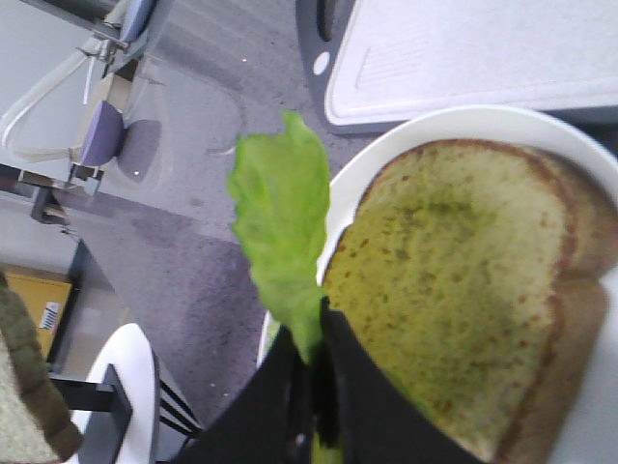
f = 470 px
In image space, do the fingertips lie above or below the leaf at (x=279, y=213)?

Below.

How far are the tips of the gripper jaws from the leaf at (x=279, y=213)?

~37mm.

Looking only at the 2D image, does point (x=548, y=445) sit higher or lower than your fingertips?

Lower.

